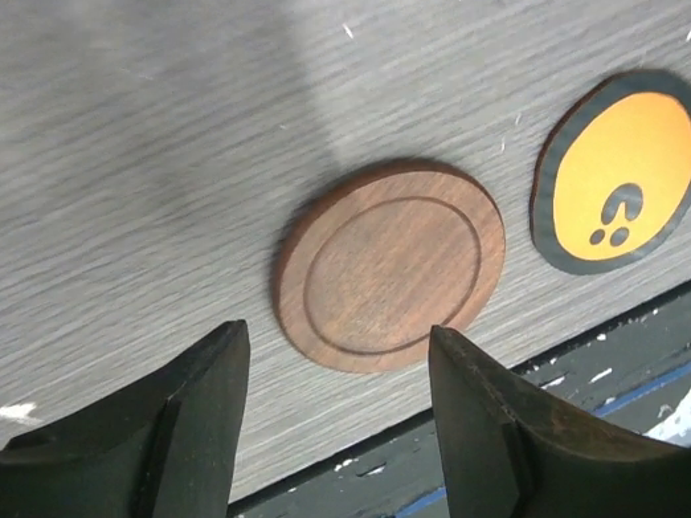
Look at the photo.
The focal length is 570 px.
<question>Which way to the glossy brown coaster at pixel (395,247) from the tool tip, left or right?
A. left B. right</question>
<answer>B. right</answer>
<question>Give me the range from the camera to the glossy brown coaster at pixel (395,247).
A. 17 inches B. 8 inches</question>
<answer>B. 8 inches</answer>
